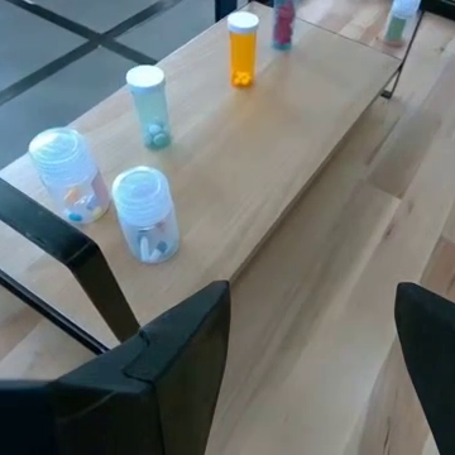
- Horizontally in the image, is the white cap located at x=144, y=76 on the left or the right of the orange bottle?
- Left
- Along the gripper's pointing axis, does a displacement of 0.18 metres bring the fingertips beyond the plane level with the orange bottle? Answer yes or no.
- No
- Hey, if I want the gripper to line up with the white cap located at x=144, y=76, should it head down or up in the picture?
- Up
